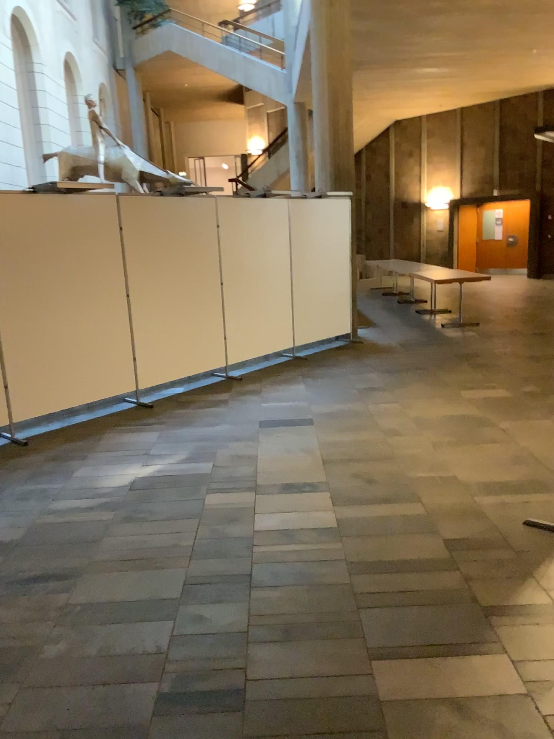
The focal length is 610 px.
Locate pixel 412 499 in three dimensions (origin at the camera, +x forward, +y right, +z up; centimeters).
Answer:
(353, 79, -79)

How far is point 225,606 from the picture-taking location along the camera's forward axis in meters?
2.60

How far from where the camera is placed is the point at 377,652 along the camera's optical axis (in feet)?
7.43

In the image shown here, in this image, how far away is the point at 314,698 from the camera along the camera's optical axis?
2061 mm

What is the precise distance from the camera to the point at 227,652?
7.58 ft

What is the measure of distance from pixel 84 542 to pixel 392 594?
5.28 ft

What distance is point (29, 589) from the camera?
9.22 feet

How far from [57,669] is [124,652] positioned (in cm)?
24

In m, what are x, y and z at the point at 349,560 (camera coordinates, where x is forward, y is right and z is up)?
(2.91, 0.35, -0.94)

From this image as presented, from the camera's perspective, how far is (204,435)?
191 inches

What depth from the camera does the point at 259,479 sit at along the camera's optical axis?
395 cm

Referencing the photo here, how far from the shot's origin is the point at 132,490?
12.5ft

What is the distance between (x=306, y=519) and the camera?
3350mm

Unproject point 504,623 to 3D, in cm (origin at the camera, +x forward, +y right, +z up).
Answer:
(240, 90, -102)

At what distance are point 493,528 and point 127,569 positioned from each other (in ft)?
6.05
